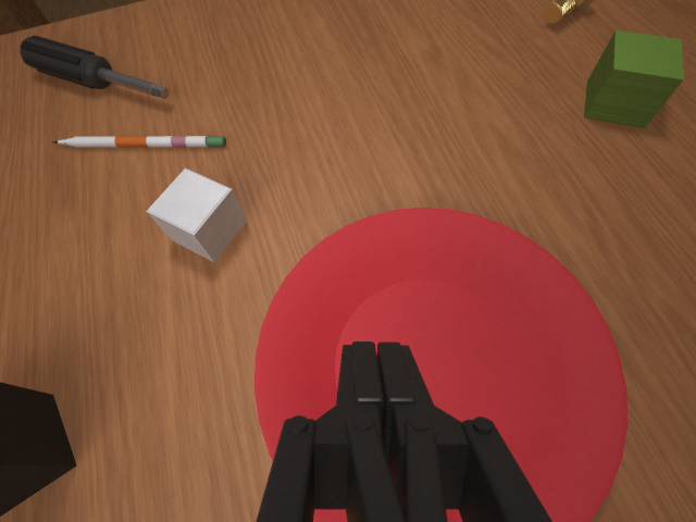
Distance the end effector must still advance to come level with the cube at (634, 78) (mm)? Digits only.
156

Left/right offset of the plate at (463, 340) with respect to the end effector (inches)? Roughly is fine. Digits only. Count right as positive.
2

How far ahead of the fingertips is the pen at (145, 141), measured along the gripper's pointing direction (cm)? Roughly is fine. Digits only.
19

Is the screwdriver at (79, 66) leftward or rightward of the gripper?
left

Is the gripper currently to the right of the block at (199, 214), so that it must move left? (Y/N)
Y.

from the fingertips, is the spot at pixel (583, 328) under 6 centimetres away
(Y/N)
N.

